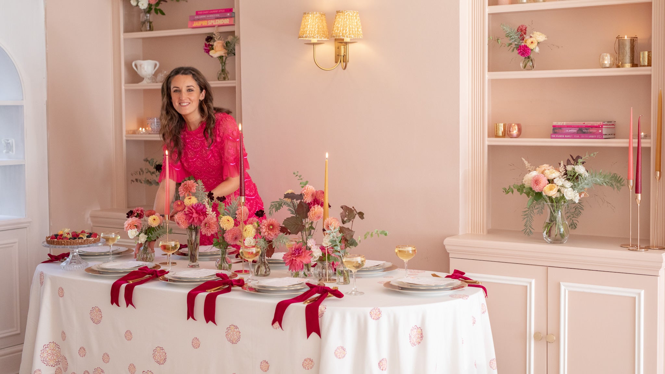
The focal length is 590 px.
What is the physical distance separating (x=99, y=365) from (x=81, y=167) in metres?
2.20

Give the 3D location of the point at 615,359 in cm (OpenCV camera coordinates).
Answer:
(127, 77, 265)

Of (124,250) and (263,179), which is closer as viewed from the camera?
(124,250)

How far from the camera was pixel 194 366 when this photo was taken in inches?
82.1

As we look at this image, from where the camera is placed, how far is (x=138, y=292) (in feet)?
7.25

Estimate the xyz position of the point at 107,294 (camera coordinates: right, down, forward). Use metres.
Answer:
(-0.86, 0.41, 2.27)

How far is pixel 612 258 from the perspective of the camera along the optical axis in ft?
8.63

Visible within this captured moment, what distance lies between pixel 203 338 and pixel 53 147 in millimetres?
2430

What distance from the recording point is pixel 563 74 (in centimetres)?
301

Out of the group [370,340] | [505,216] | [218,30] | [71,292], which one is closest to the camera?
[370,340]

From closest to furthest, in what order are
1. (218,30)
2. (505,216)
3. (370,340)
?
(370,340)
(505,216)
(218,30)

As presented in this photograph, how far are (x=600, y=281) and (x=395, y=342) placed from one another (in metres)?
1.31

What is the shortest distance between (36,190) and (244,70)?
156 cm

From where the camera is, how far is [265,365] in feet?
6.42

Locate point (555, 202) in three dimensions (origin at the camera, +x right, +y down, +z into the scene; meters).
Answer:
(1.05, 0.07, 2.80)

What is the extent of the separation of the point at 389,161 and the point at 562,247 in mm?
1025

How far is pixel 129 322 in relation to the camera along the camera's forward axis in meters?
2.22

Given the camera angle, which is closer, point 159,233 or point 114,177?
point 159,233

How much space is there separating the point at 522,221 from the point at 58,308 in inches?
94.6

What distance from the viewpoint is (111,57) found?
4.35m

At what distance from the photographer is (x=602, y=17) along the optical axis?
3113 mm

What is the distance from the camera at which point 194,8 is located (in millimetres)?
4414
